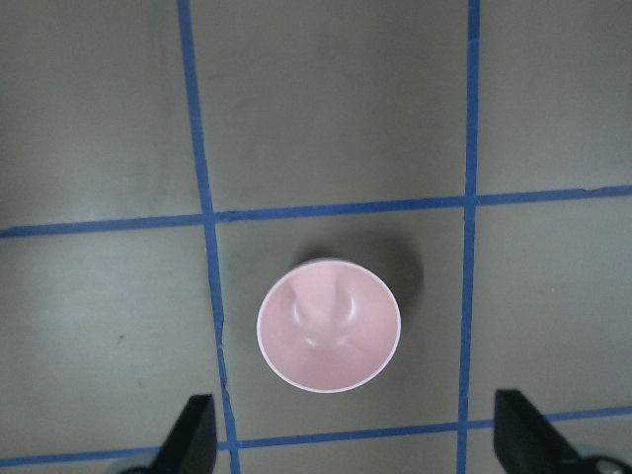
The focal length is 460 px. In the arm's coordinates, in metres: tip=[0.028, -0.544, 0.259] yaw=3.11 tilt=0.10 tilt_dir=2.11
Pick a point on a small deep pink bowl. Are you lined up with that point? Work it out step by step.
Small deep pink bowl: at (328, 321)
Going straight down, the gripper lands at: (320, 262)
Error right in the picture ≈ 0.007 m
Error up in the picture ≈ -0.069 m
Picture right, in the arm's axes = (cos(yaw), sin(yaw)) = (cos(3.11), sin(3.11)) = (-1.000, 0.032)
Picture up, in the arm's axes = (-sin(yaw), cos(yaw)) = (-0.032, -1.000)
Move = error right * picture right + error up * picture up = 0.007 * (-1.000, 0.032) + (-0.069) * (-0.032, -1.000) = (-0.005, 0.069) m
New position = tip + move = (0.028, -0.544) + (-0.005, 0.069) = (0.023, -0.475) m
Length of the move = sqrt((-0.005)^2 + 0.069^2) = 0.069 m
Lined up (within 0.02 m)? 0.069 >= 0.02, so no
